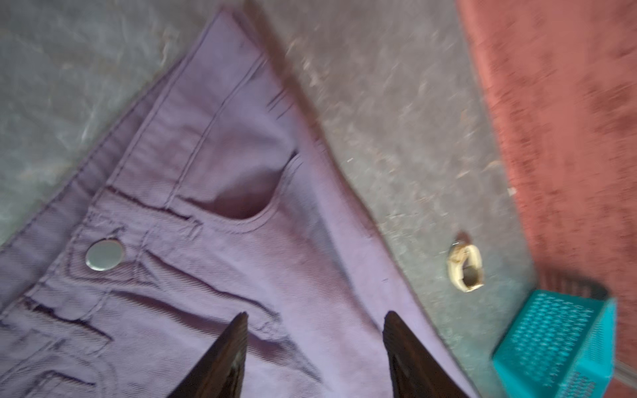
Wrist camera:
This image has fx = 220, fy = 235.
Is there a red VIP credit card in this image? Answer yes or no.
No.

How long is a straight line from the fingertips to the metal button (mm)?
155 mm, roughly.

